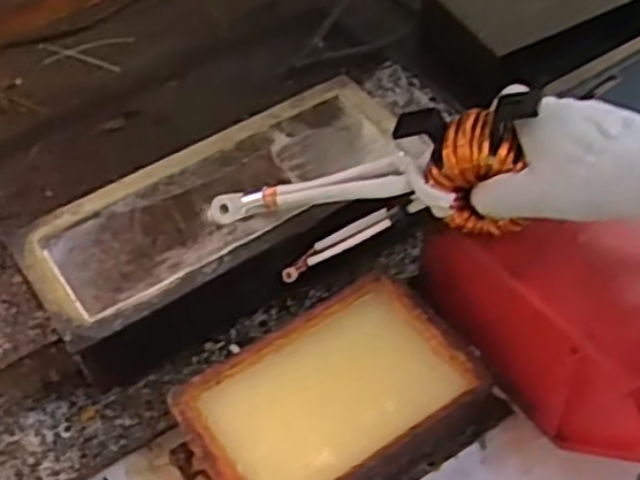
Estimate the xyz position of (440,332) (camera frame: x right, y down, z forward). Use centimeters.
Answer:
(9.1, 7.0, 59.6)

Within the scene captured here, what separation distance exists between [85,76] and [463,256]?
1.800ft

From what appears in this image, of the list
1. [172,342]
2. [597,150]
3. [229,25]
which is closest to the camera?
[597,150]

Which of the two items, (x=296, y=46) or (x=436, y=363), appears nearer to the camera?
(x=436, y=363)

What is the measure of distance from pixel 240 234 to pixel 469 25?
388 mm

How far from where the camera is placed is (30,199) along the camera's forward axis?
2.649 feet

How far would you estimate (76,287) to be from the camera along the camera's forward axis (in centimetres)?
61.7

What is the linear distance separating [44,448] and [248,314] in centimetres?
19.5

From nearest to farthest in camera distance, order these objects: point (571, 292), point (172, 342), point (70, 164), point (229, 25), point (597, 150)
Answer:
point (597, 150) < point (571, 292) < point (172, 342) < point (70, 164) < point (229, 25)

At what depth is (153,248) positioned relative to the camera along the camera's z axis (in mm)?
639

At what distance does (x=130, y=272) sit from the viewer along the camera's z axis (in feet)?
2.044

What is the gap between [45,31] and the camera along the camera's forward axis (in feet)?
3.294

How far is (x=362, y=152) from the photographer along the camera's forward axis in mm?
712

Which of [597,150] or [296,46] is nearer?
[597,150]

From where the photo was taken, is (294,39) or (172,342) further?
(294,39)

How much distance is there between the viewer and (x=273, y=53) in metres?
0.907

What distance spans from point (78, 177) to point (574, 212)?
0.523 m

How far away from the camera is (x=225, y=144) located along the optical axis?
724 millimetres

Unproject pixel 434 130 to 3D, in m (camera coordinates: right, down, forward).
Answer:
(0.079, -0.076, 0.550)

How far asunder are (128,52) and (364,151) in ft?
1.276

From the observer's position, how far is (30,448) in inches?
24.29

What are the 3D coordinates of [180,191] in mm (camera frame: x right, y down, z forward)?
(-120, -41, 682)

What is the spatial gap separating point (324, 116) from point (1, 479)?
1.347 feet
